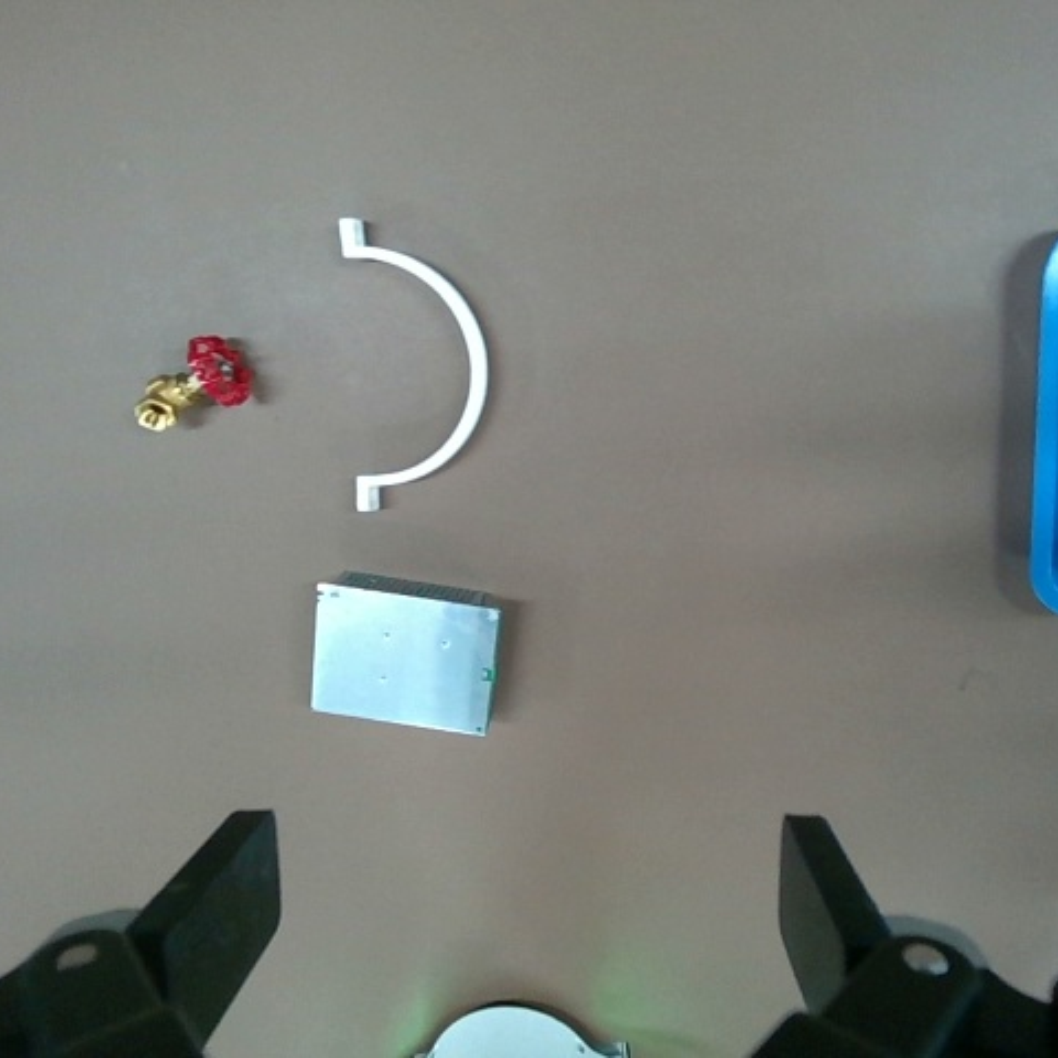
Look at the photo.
**What's the minimum gripper opening that fits around the grey metal box? Use m. Tell me briefly.**
About 0.13 m, judging by the image.

**The grey metal box @ (406, 649) from the white curved strip @ (351, 230), distance? Use m. Tell me briefly.**
Around 0.29 m, point to point.

